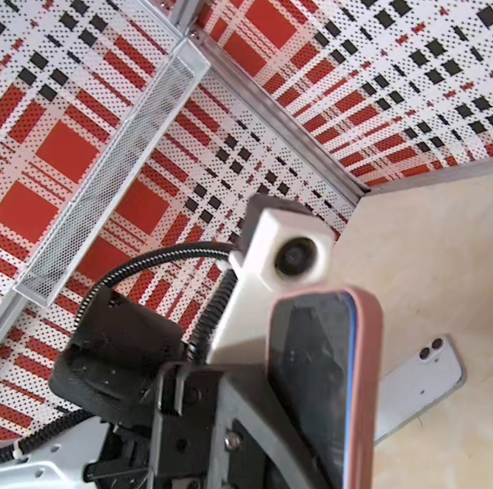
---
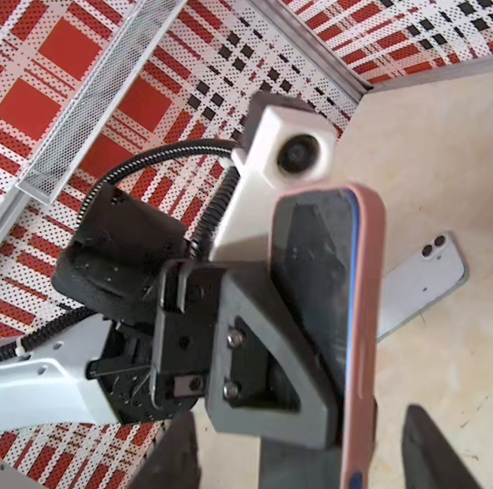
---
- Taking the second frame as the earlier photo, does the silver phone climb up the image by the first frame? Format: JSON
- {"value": "no"}
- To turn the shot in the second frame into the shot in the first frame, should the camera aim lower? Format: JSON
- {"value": "no"}
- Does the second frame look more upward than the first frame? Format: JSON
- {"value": "no"}
